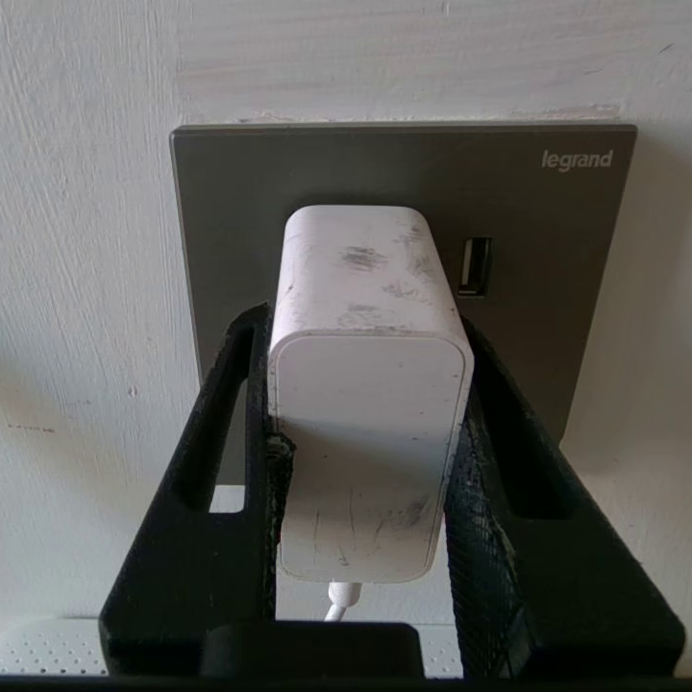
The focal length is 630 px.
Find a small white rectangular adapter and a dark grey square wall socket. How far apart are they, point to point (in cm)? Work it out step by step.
Small white rectangular adapter: at (371, 352), depth: about 8.5 cm
Dark grey square wall socket: at (512, 185), depth: about 10.9 cm
Difference in the image plane: about 4.0 cm
Depth difference = 10.9 - 8.5 = 2.4 cm
Total distance = sqrt(difference in the image plane^2 + depth difference^2) = sqrt(4.0^2 + 2.4^2) = 4.7 cm
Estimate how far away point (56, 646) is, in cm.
18.0
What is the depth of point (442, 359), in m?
0.085
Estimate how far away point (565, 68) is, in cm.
11.3
